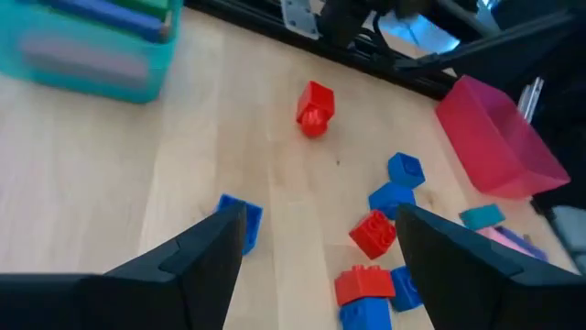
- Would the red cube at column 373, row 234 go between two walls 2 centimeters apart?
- No.
